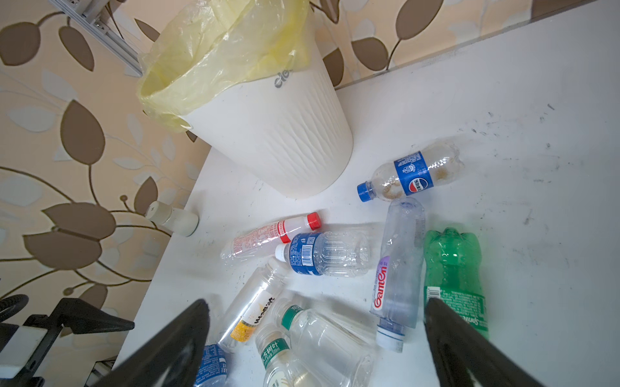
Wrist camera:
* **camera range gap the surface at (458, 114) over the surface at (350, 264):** 8 cm.
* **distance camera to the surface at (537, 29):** 39 cm.
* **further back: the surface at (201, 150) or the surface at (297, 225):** The surface at (201, 150).
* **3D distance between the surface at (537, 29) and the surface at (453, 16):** 14 cm.
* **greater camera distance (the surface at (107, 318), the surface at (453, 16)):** The surface at (453, 16).
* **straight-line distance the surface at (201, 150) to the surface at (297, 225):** 63 cm.
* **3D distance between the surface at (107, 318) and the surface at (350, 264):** 34 cm.
